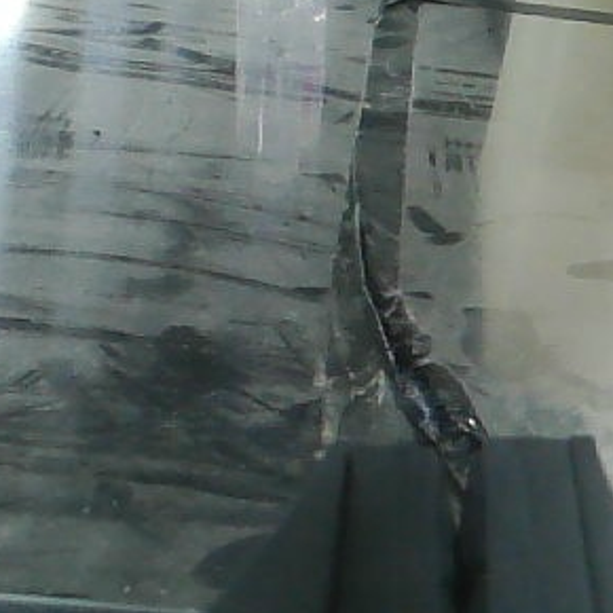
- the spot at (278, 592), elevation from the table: 8 centimetres.
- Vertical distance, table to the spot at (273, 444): 0 centimetres.
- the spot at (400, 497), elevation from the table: 7 centimetres.
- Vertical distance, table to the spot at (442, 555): 7 centimetres.
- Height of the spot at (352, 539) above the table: 7 centimetres.
